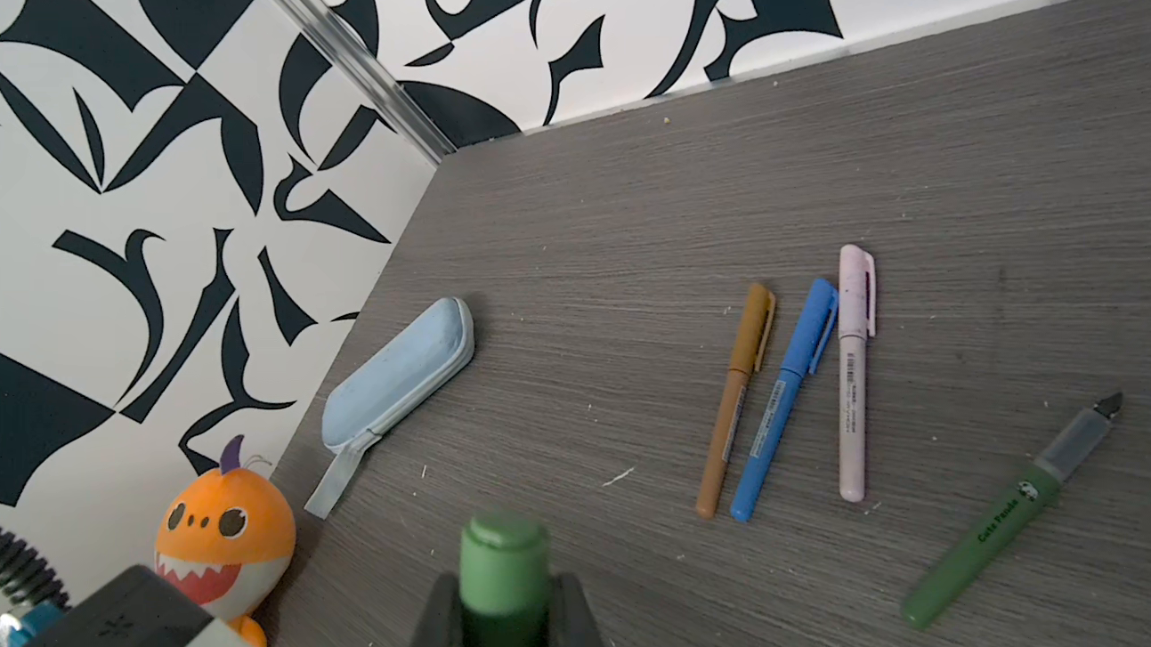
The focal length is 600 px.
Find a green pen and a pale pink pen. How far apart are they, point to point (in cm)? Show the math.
Green pen: pixel (1055, 465), depth ≈ 24.6 cm
Pale pink pen: pixel (854, 261), depth ≈ 34.7 cm
Offset across the image ≈ 8.2 cm
Depth offset = 34.7 - 24.6 = 10.1 cm
Total distance = √(offset across the image² + depth offset²) = √(8.2² + 10.1²) = 13.0 cm
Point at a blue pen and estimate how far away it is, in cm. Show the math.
Position in the image: (812, 335)
Opposite edges: (740, 521), (831, 285)
Apparent size = √((831 - 740)² + (521 - 285)²) = 253 px
Actual size ≈ 13.7 cm
Distance from the camera = focal length × actual size / apparent size = 600 × 13.7 / 253 = 32.5 cm
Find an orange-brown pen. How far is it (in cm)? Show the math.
Position in the image: (758, 309)
Opposite edges: (702, 517), (766, 287)
Apparent size = √((766 - 702)² + (517 - 287)²) = 239 px
Actual size ≈ 13.6 cm
Distance from the camera = focal length × actual size / apparent size = 600 × 13.6 / 239 = 34.1 cm
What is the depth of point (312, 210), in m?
0.762
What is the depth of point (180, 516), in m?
0.509
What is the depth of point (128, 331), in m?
0.627
